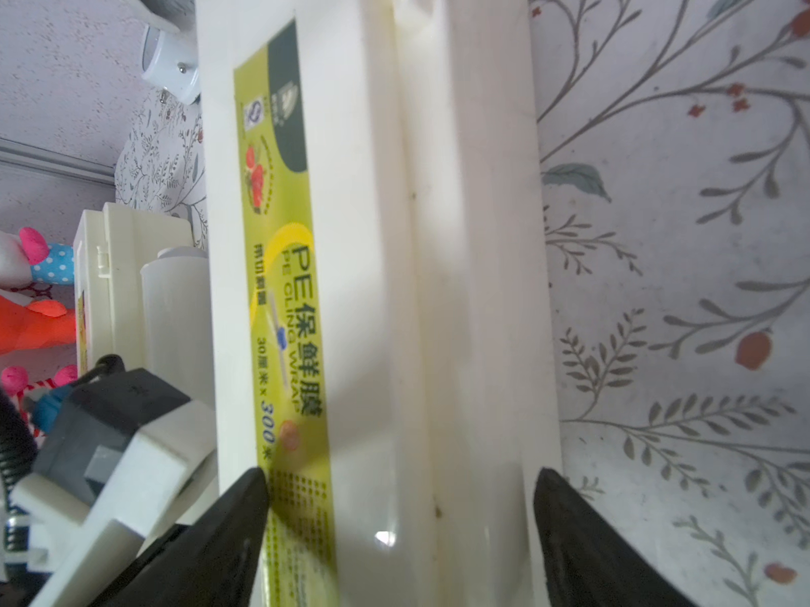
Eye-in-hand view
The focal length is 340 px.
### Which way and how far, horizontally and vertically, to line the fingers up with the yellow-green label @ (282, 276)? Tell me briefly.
You'd go 3.5 centimeters left and 4.9 centimeters up.

